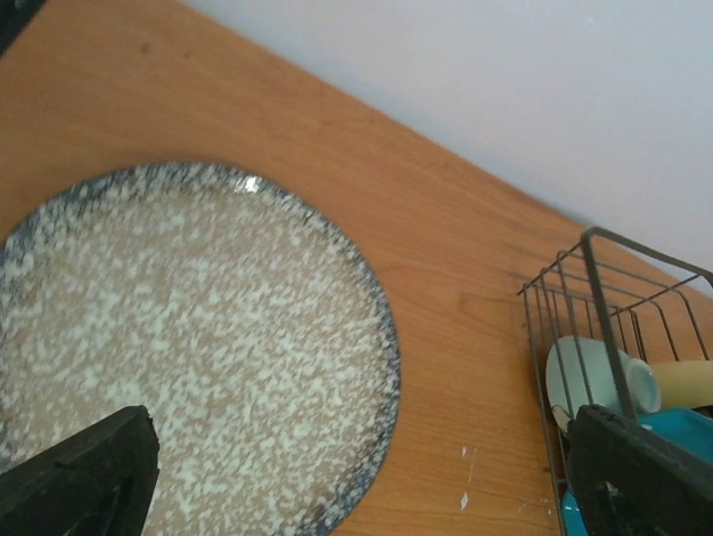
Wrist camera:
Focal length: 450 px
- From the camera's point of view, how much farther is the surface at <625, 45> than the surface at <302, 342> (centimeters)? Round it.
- 8 centimeters.
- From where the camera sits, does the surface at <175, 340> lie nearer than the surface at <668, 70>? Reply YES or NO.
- YES.
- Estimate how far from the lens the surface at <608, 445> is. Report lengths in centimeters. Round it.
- 8 centimeters.
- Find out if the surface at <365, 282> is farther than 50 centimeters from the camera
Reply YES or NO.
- NO.
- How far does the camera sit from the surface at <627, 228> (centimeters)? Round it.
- 64 centimeters.
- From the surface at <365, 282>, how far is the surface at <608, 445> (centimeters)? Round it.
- 30 centimeters.
